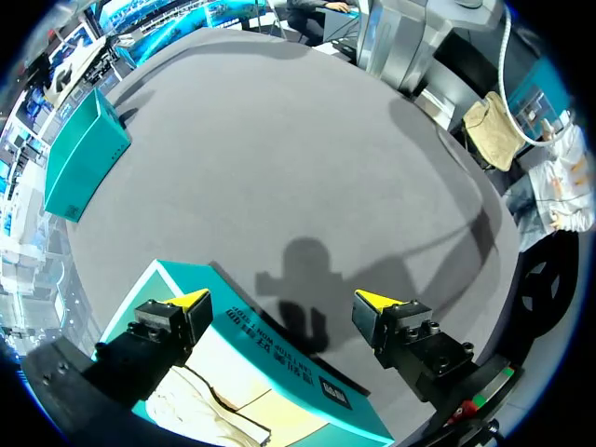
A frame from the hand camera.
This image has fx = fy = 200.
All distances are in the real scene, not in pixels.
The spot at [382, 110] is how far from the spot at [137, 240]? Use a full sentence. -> The straight-line distance between the spot at [137, 240] and the spot at [382, 110] is 60.2 cm.
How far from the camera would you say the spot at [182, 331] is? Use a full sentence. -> From the viewpoint of this photo, the spot at [182, 331] is 6.6 cm away.
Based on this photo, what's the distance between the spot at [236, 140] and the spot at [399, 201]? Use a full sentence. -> Taking depth into account, the spot at [236, 140] and the spot at [399, 201] are 33.0 cm apart.
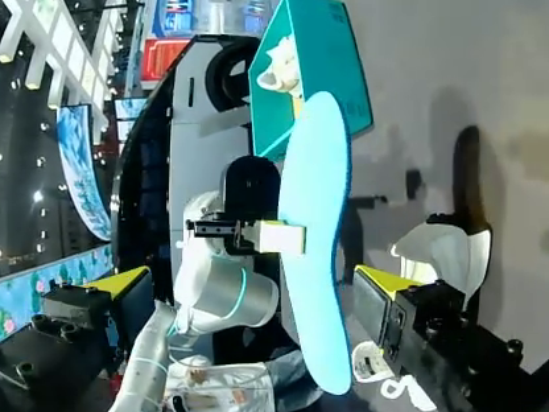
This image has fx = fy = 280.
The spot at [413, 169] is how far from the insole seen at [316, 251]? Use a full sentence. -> The straight-line distance between the insole seen at [316, 251] and the spot at [413, 169] is 28.6 cm.
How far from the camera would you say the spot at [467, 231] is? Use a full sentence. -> From the viewpoint of this photo, the spot at [467, 231] is 30.3 cm away.
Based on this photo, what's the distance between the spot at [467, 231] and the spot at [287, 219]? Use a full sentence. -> Taking depth into account, the spot at [467, 231] and the spot at [287, 219] are 25.4 cm apart.
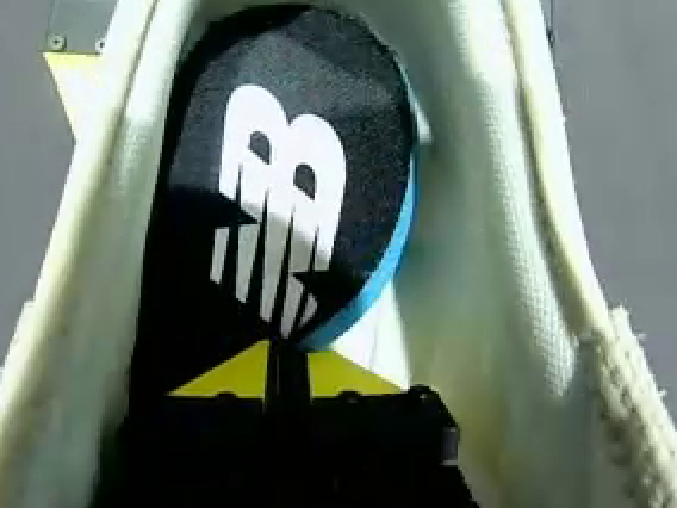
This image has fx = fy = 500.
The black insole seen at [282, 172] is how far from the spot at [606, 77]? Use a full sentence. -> The straight-line distance between the spot at [606, 77] and the black insole seen at [282, 172] is 14.8 cm.
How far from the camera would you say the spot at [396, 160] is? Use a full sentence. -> From the viewpoint of this photo, the spot at [396, 160] is 10.5 cm away.
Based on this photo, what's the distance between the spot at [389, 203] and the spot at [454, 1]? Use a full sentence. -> Taking depth into account, the spot at [389, 203] and the spot at [454, 1] are 4.8 cm apart.
